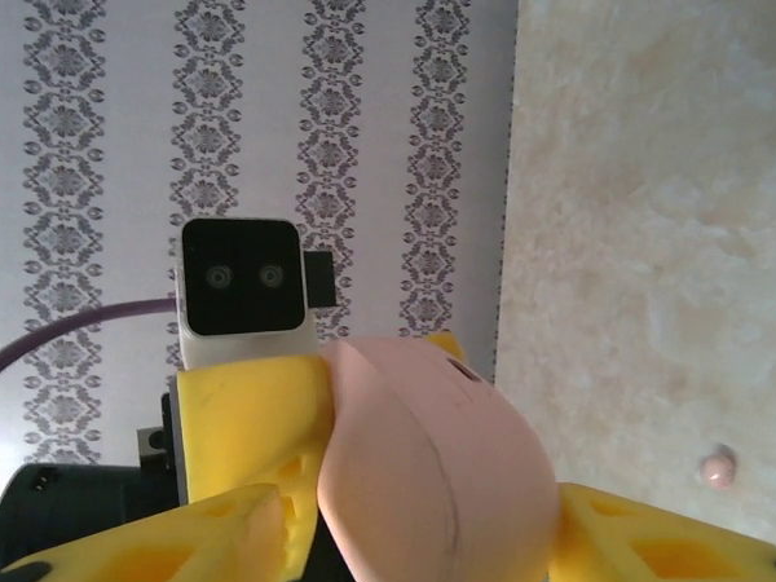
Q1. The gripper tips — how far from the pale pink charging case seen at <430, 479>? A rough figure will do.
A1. ~2 centimeters

